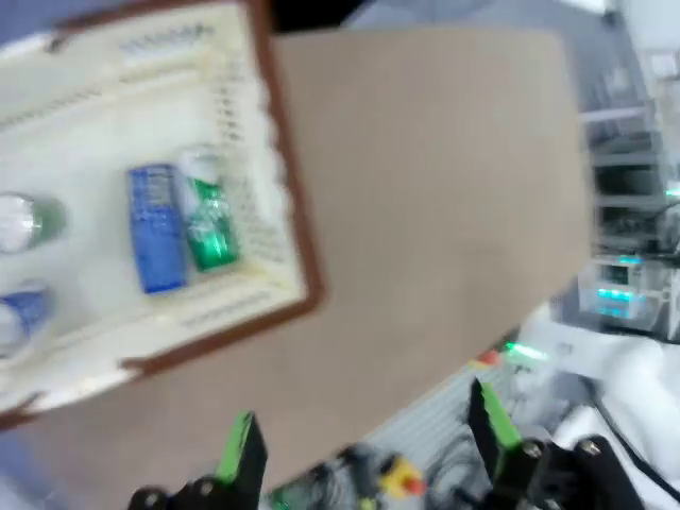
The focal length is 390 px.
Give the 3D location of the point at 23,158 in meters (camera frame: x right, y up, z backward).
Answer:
(-0.331, 0.112, -0.307)

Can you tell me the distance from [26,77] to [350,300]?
0.500 metres

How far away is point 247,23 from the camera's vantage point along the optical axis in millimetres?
238

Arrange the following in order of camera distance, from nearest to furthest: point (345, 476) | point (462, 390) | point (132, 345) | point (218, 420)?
point (132, 345)
point (218, 420)
point (345, 476)
point (462, 390)

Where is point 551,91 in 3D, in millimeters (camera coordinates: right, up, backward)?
(536, 419, -769)

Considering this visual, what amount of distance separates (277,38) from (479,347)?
0.688 meters

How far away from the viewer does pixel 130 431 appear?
1.352ft

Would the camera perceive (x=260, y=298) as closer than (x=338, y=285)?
Yes

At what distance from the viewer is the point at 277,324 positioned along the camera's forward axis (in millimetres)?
262

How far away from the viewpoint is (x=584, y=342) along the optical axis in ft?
2.809

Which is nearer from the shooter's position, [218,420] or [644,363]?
[218,420]

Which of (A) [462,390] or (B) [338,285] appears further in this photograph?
(A) [462,390]

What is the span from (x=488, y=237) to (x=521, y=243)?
113mm

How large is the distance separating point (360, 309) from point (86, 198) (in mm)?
413

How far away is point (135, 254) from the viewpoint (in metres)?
0.384

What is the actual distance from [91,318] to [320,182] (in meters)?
0.339

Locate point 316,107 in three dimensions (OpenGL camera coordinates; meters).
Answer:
(-0.022, 0.212, -0.496)

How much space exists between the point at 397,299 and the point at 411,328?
0.226ft

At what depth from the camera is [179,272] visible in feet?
1.304

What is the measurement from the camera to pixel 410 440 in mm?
902

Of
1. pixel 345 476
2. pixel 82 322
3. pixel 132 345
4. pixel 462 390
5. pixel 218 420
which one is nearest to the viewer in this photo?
pixel 132 345

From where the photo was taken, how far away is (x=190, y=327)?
26.4 centimetres

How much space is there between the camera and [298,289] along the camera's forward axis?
276 millimetres
